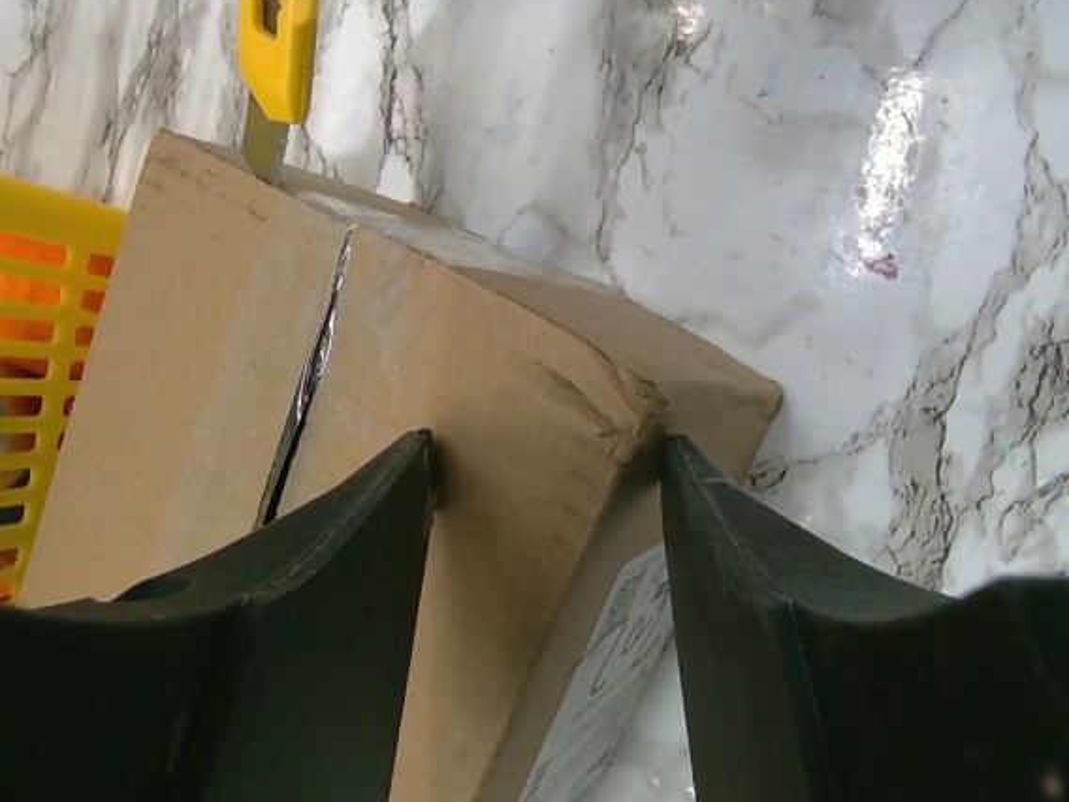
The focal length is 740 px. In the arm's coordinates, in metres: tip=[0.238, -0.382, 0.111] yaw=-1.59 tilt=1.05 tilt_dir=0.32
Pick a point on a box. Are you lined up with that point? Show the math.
Box: at (260, 302)
Where the gripper would land, going straight down: (545, 452)
Offset right in the image ≈ -0.075 m
Offset up in the image ≈ 0.035 m
Image right, in the arm's axes = (cos(yaw), sin(yaw)) = (cos(-1.59), sin(-1.59)) = (-0.019, -1.000)
Image up, in the arm's axes = (-sin(yaw), cos(yaw)) = (1.000, -0.019)
Move = offset right × image right + offset up × image up = -0.075 × (-0.019, -1.000) + 0.035 × (1.000, -0.019) = (0.036, 0.074) m
Goal = tip + move = (0.238, -0.382) + (0.036, 0.074) = (0.274, -0.308) m
Distance to move = √(0.036² + 0.074²) = 0.082 m
Lined up (within 0.02 m)? 0.082 ≥ 0.02, so no
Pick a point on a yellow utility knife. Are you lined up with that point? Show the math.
Yellow utility knife: at (277, 57)
Where the gripper would land, going straight down: (545, 452)
Offset right in the image ≈ -0.051 m
Offset up in the image ≈ 0.083 m
Image right, in the arm's axes = (cos(yaw), sin(yaw)) = (cos(-1.59), sin(-1.59)) = (-0.019, -1.000)
Image up, in the arm's axes = (-sin(yaw), cos(yaw)) = (1.000, -0.019)
Move = offset right × image right + offset up × image up = -0.051 × (-0.019, -1.000) + 0.083 × (1.000, -0.019) = (0.084, 0.049) m
Goal = tip + move = (0.238, -0.382) + (0.084, 0.049) = (0.322, -0.333) m
Distance to move = √(0.084² + 0.049²) = 0.097 m
Lined up (within 0.02 m)? 0.097 ≥ 0.02, so no
